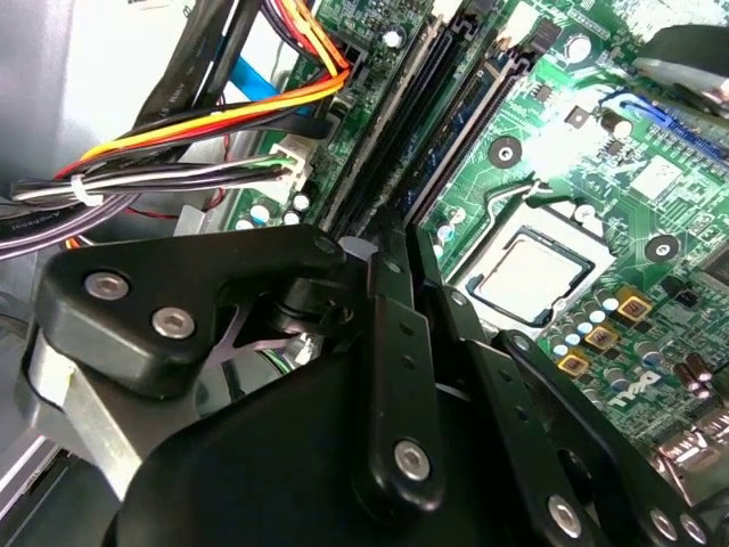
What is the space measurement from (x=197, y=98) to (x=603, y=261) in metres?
0.154

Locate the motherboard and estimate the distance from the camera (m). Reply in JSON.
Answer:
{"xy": [594, 172], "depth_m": 0.163}

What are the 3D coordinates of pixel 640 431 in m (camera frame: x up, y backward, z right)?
(-0.082, -0.226, 0.141)

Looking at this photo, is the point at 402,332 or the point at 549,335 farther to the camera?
the point at 549,335

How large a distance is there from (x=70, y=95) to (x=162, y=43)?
0.165 feet

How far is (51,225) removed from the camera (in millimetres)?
132

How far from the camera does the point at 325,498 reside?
0.061m

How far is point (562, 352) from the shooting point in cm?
19.7

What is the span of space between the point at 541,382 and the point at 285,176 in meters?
0.101

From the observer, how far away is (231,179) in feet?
0.447

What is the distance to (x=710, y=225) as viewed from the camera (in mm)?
168

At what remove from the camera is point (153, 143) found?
12.0 centimetres

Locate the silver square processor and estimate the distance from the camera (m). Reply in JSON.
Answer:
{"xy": [532, 270], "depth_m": 0.180}

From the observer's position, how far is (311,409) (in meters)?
0.074

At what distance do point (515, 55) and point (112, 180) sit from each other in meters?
0.121

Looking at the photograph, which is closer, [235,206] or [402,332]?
[402,332]

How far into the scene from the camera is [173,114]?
0.118 m

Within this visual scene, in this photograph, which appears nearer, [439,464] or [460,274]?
[439,464]

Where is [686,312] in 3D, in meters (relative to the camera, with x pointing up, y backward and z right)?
(-0.018, -0.188, 0.136)
